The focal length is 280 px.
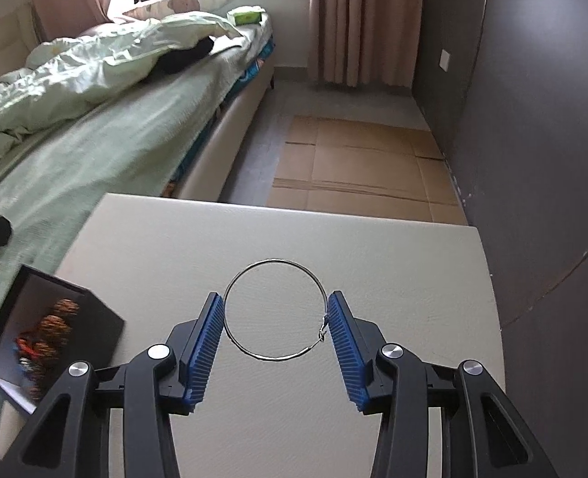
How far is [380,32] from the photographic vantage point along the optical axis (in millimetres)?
1134

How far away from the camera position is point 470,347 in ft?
0.604

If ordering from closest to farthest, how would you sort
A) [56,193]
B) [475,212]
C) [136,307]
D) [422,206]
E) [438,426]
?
[438,426], [136,307], [56,193], [475,212], [422,206]

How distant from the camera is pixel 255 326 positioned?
20.8 cm

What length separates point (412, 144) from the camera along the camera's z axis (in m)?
1.113

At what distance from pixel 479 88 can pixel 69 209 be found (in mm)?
1118

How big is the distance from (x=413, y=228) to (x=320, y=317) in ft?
0.427

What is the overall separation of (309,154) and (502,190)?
0.720m

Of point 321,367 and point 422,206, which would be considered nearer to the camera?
point 321,367

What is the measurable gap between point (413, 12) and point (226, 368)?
5.375 feet

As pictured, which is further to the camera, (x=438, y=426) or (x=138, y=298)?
(x=138, y=298)

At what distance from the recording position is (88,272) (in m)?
0.232

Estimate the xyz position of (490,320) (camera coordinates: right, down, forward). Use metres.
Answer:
(0.173, 0.073, 0.195)

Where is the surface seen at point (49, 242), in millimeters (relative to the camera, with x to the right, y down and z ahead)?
(-303, 8, 253)

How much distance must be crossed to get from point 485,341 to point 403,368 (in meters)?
0.181

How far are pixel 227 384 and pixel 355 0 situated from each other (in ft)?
5.041

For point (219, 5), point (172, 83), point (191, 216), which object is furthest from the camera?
point (219, 5)

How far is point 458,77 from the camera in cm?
83.1

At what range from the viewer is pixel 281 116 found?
4.127 feet

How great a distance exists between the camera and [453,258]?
0.777 feet

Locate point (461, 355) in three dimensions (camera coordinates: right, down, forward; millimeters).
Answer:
(135, 93, 182)

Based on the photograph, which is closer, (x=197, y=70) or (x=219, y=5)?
(x=197, y=70)

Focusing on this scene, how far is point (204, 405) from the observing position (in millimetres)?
169
